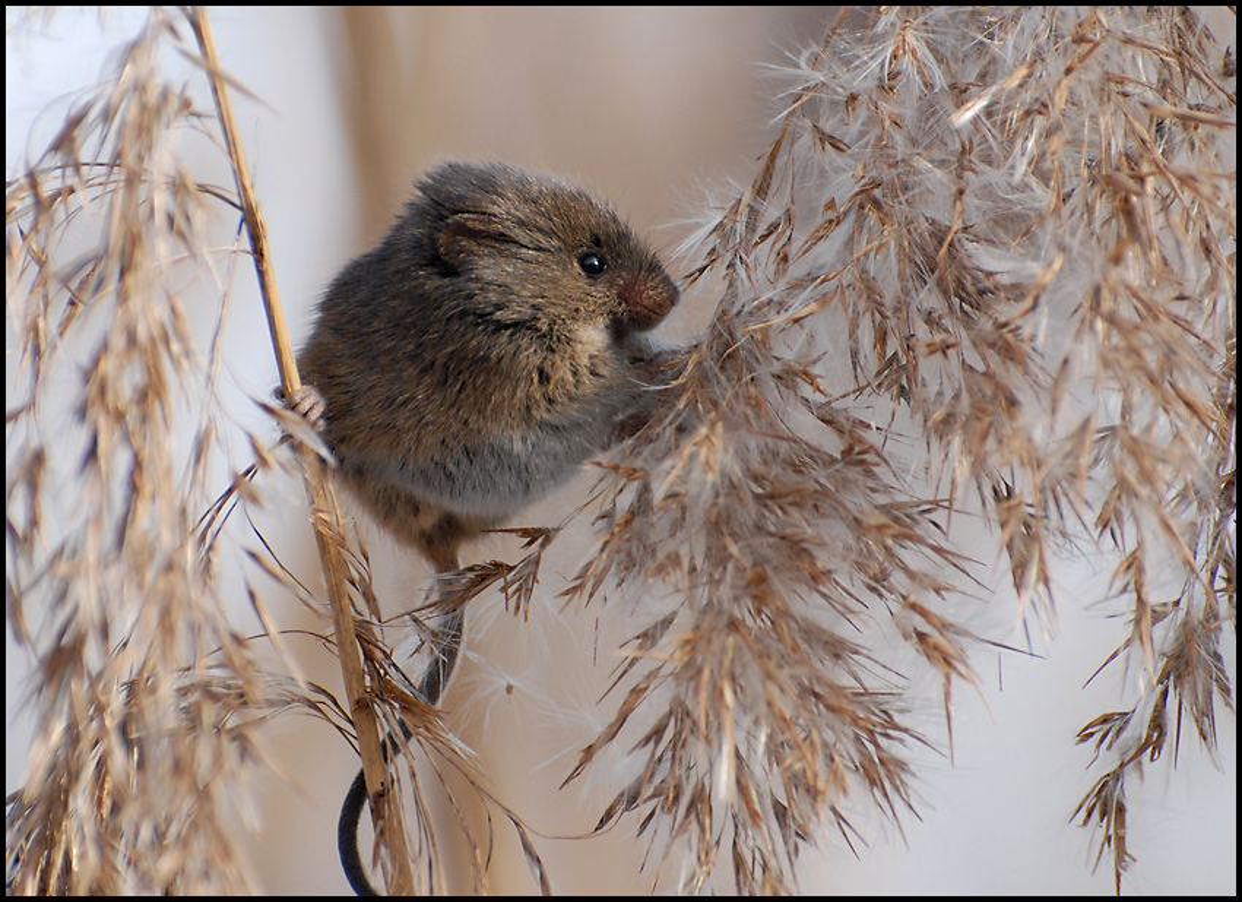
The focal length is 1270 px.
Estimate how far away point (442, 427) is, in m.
0.13
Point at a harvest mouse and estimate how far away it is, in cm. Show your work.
Pixel: (479, 367)
Edge pixels: (345, 870), (550, 180)
Span in pixels = sqrt((550 - 345)^2 + (870 - 180)^2) = 720 px
Actual span: about 7.6 cm
Distance = focal length * actual span / span in pixels = 1270 * 7.6 / 720 = 13.4 cm
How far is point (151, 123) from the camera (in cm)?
9.8
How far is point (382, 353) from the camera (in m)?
0.13
